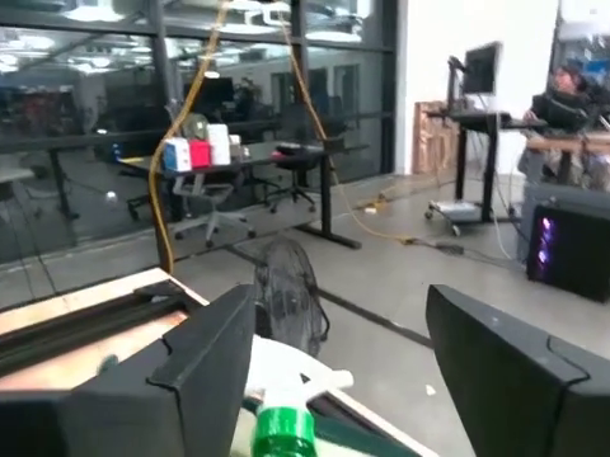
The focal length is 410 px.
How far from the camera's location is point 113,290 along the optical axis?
69.0 cm

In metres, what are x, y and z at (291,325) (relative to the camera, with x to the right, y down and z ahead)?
(-0.055, 0.401, 1.700)

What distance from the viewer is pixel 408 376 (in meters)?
1.766

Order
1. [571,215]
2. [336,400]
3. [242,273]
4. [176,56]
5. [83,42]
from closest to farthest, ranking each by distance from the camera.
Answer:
[336,400] → [571,215] → [242,273] → [83,42] → [176,56]

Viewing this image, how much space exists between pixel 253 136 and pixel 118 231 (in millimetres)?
1603

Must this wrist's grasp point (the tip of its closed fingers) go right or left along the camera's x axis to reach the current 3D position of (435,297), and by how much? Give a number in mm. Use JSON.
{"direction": "right", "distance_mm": 20}

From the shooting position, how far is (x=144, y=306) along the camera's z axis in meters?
0.612

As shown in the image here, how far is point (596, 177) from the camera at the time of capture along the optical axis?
2.612 m

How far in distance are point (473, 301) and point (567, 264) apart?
273.5 cm

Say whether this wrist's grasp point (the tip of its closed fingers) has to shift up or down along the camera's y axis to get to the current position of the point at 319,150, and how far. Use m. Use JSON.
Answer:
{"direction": "up", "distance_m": 0.563}

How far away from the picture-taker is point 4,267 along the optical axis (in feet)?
10.125

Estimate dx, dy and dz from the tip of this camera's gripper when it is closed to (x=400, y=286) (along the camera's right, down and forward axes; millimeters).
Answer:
(593, 346, 2482)

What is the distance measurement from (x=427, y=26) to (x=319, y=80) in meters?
1.538

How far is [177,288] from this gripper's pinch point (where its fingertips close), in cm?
58.7

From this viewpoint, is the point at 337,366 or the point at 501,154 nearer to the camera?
the point at 337,366

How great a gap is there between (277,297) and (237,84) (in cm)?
299.3

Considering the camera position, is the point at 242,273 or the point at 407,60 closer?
the point at 242,273

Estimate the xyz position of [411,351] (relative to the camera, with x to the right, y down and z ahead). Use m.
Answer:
(0.500, 0.578, 1.934)

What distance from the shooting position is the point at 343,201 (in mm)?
4534

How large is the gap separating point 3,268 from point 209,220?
1.563 metres

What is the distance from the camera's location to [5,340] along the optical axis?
0.529 metres

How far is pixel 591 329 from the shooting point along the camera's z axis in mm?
2032

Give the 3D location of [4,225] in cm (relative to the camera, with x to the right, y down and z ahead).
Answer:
(-233.7, -2.5, 318.9)

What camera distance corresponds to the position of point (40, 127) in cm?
324.4

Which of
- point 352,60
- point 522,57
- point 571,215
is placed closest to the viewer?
point 571,215

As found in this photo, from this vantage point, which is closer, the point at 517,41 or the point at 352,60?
the point at 517,41

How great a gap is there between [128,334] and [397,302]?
2014 mm
